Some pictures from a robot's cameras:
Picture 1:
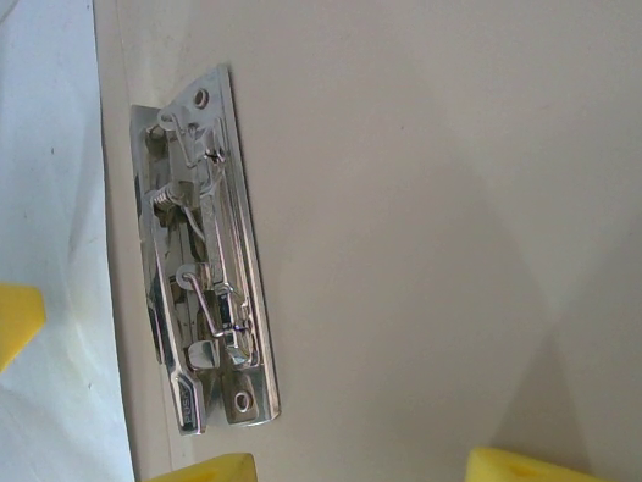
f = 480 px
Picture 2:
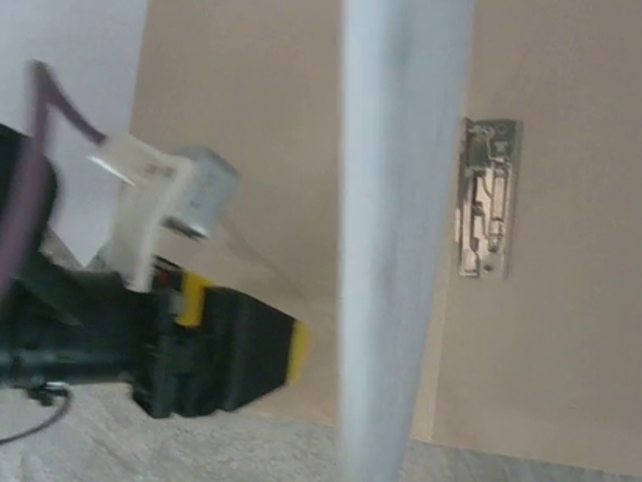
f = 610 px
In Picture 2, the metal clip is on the right.
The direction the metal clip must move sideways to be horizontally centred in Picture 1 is right.
